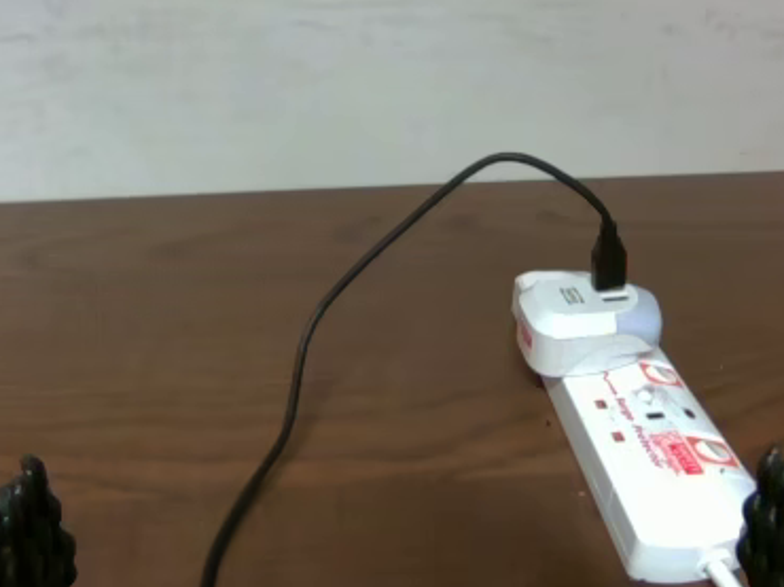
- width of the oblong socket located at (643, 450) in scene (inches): 2.6
